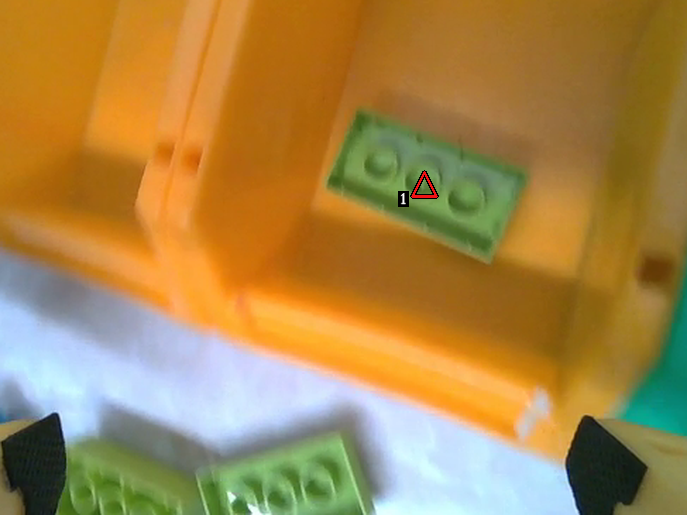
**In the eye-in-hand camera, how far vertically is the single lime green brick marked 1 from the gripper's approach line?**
Up by 5 mm.

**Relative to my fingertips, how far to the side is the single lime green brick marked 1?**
Right by 40 mm.

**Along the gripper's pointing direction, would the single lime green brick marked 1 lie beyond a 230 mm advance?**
No.

